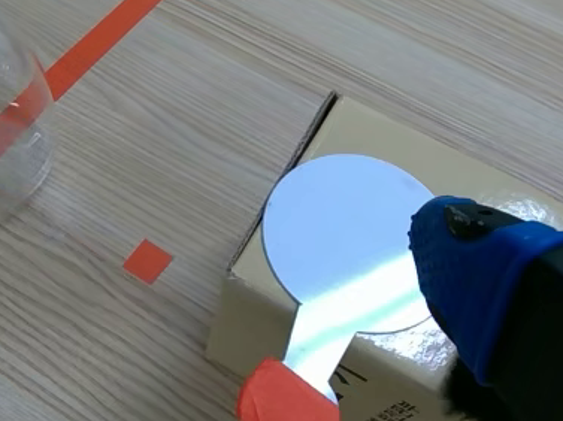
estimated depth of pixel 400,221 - 22 centimetres.
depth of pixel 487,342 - 10 centimetres.
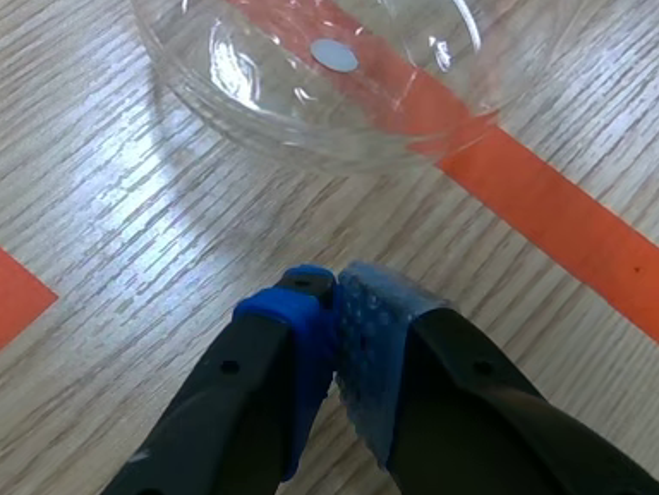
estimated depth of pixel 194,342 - 13 centimetres.
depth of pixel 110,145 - 15 centimetres.
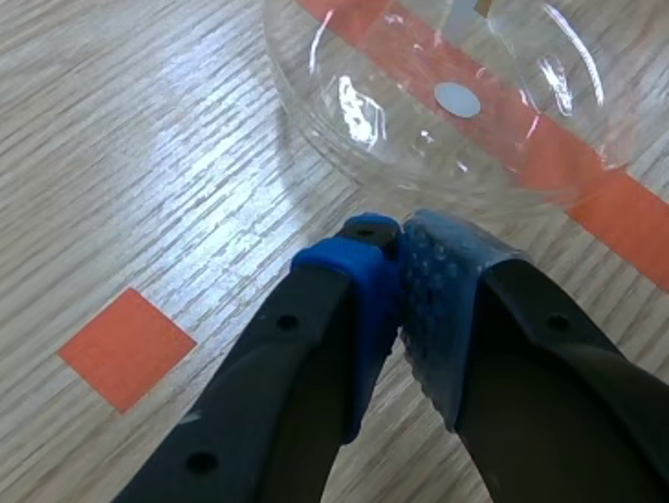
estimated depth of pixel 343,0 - 19 centimetres.
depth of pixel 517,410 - 9 centimetres.
